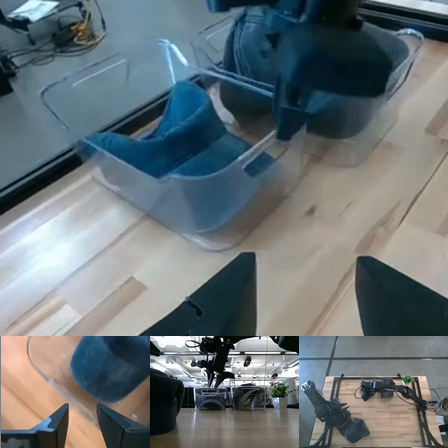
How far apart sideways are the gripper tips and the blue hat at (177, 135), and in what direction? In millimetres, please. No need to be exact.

109 to the left

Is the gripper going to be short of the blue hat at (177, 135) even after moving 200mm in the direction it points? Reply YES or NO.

YES

